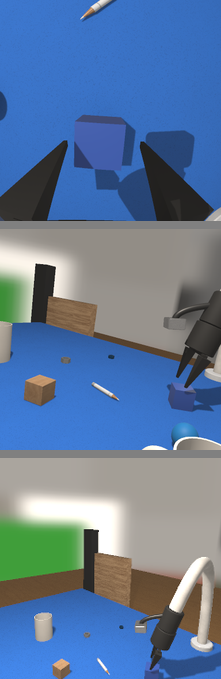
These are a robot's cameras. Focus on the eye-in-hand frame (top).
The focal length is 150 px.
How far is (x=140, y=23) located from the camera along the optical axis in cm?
16.2

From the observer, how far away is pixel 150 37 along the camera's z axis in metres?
0.16

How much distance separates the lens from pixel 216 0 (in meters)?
0.16

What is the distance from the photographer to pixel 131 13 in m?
0.16

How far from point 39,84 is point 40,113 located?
0.122 ft

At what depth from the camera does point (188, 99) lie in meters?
0.17

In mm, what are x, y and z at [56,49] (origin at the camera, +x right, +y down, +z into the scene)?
(-67, -76, 163)

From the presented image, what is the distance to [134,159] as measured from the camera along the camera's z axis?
180mm

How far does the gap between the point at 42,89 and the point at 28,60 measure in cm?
4.5

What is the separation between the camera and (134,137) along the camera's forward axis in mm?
177

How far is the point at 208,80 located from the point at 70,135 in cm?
19.8

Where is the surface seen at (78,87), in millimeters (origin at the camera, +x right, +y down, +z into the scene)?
(-38, -27, 169)

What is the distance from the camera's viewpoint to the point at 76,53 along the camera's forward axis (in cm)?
16.4

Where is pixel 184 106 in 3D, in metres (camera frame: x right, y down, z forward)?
(0.097, -0.006, 0.174)

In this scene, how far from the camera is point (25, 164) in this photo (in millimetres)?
178
